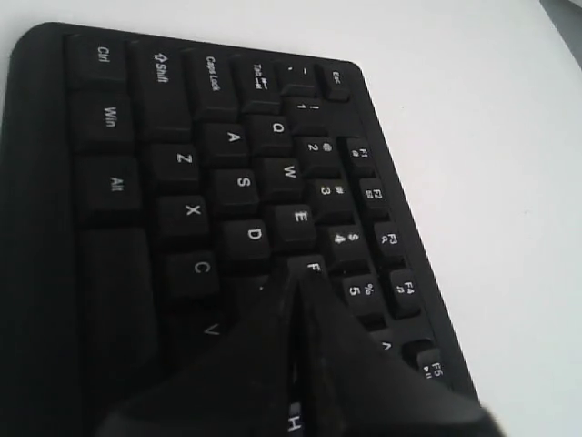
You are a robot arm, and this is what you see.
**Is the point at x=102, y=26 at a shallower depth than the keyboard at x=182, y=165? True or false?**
False

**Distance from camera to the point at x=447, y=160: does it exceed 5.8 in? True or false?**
True

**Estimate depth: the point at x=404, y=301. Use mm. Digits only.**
160

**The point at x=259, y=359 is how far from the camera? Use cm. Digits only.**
7.2

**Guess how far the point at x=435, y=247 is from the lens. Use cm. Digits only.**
21.3

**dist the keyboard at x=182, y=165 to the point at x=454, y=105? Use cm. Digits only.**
18.9

